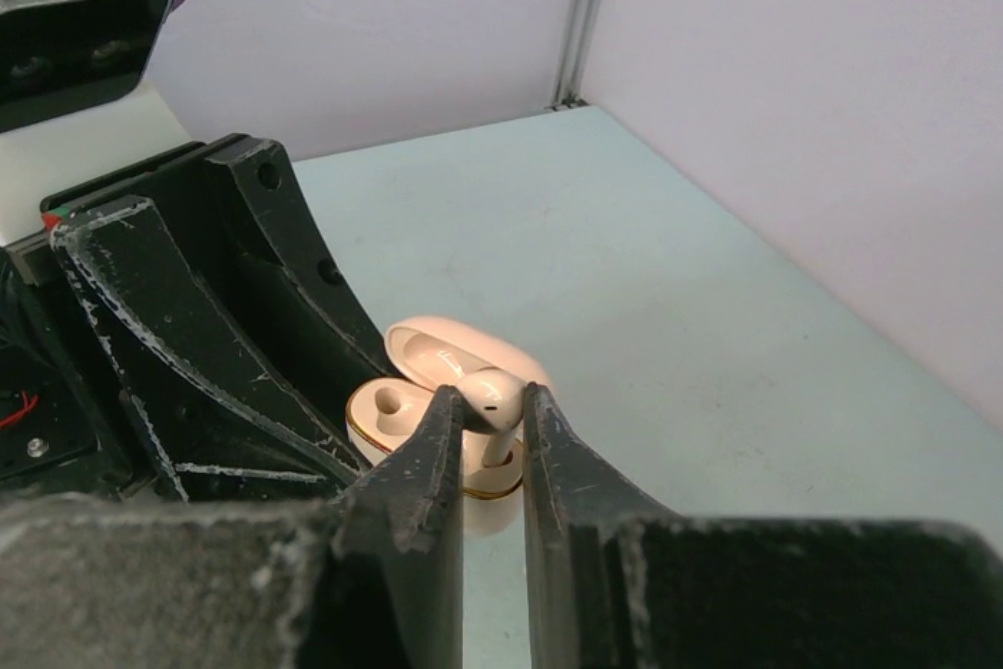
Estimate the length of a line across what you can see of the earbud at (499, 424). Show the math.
Physical span ≈ 2.3 cm
Edges: (486, 368), (508, 457)
Apparent span = √((508 − 486)² + (457 − 368)²) = 92 px
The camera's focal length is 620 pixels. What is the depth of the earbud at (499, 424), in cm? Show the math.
Depth = focal length × physical span / apparent span = 620 × 2.3 / 92 = 15.5 cm
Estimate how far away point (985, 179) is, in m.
0.557
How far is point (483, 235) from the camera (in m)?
0.711
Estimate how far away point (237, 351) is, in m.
0.160
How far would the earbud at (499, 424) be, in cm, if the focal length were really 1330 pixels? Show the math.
Depth = focal length × physical span / apparent span = 1330 × 2.3 / 92 = 33.2 cm
